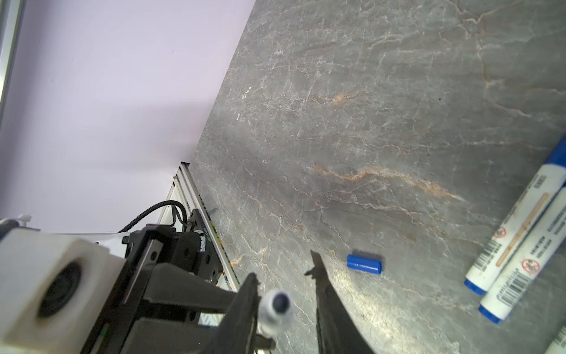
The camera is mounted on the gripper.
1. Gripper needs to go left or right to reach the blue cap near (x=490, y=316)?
right
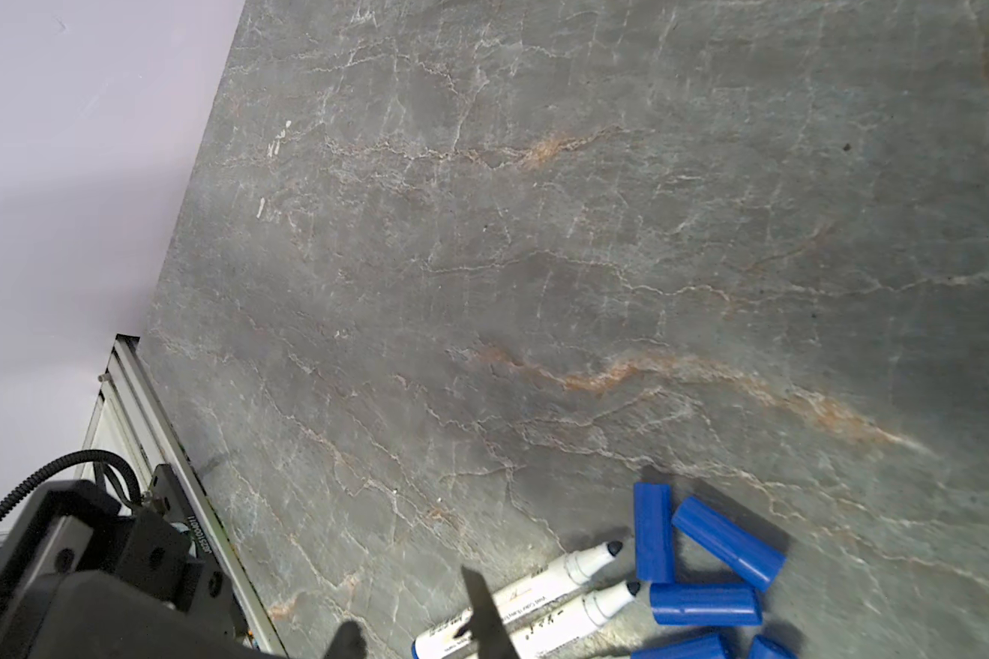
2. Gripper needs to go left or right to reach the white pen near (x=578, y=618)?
right
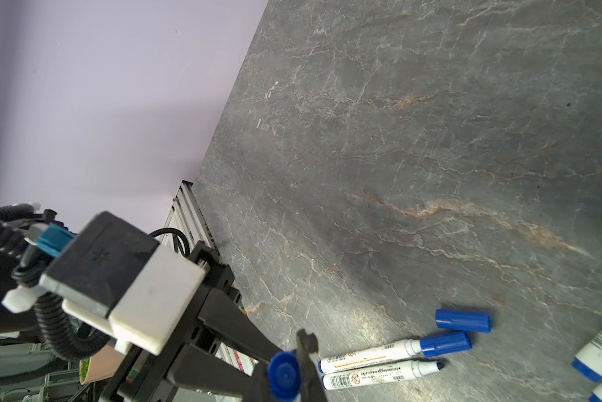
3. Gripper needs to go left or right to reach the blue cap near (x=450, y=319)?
right
